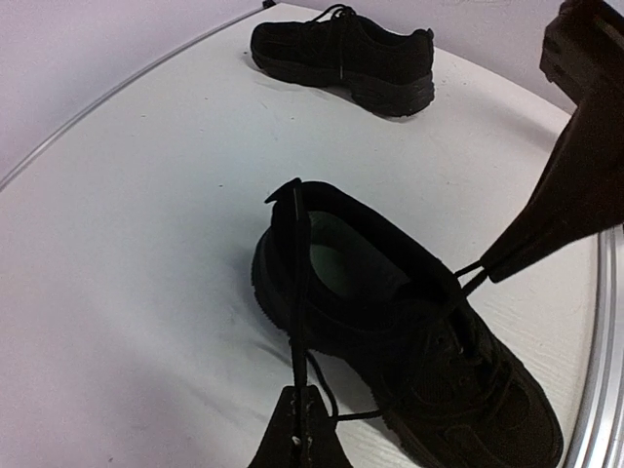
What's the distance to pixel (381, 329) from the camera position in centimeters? Approximately 16.9 centimeters
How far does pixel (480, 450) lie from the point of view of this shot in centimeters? Approximately 14.8 centimeters
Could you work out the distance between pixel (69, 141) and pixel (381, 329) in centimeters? Approximately 45.6 centimeters
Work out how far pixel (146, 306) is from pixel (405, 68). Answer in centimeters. Approximately 37.1 centimeters
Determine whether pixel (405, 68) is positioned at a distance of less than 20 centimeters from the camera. No
